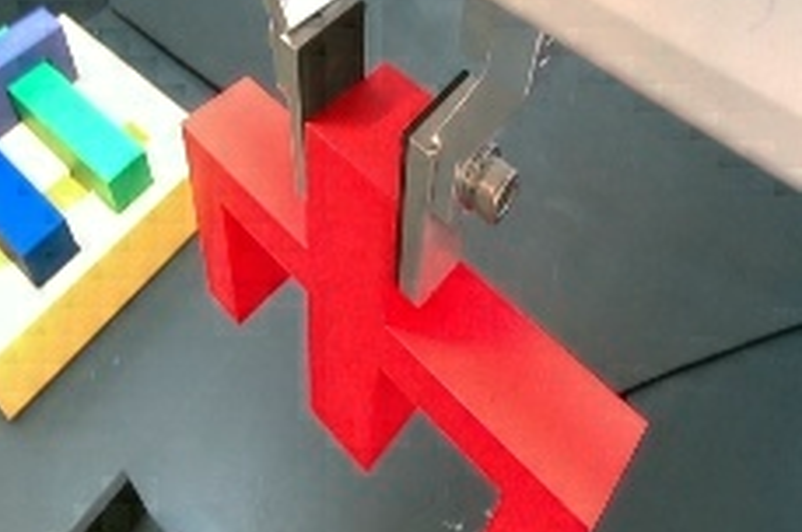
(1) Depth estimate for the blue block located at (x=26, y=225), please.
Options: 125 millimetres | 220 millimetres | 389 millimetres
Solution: 389 millimetres
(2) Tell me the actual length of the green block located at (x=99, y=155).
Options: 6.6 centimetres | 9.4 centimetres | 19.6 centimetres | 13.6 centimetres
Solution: 13.6 centimetres
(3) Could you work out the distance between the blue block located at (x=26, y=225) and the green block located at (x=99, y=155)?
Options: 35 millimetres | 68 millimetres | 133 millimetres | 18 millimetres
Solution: 68 millimetres
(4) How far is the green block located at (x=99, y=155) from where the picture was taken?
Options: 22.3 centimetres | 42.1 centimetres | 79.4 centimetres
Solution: 42.1 centimetres
